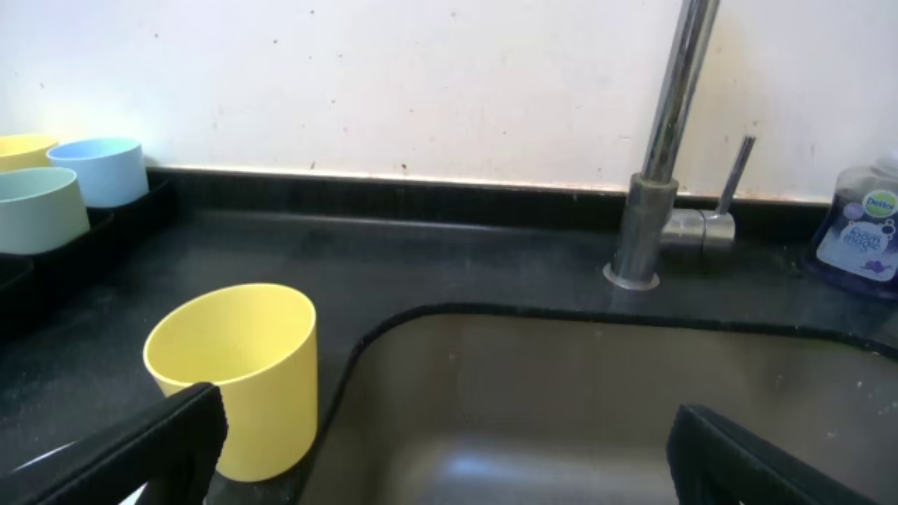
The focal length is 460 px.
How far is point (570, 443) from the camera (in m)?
0.286
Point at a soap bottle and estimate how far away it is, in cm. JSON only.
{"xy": [858, 230], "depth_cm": 39.0}
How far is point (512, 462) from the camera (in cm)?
27.6
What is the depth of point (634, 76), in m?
0.429
